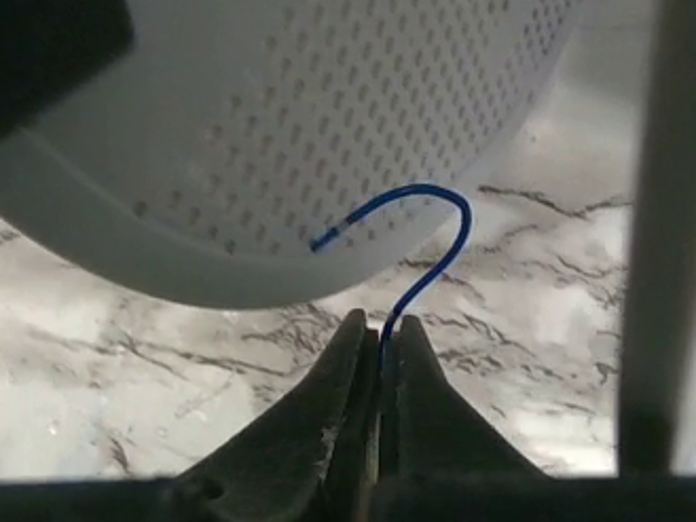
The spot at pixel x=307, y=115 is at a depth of one hundred sixteen millimetres.
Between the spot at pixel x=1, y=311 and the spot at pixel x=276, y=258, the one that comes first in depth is the spot at pixel x=276, y=258.
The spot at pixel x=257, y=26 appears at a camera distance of one hundred two millimetres.
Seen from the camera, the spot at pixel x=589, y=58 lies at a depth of two hundred one millimetres.
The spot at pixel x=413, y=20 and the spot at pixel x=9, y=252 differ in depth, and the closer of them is the spot at pixel x=413, y=20.
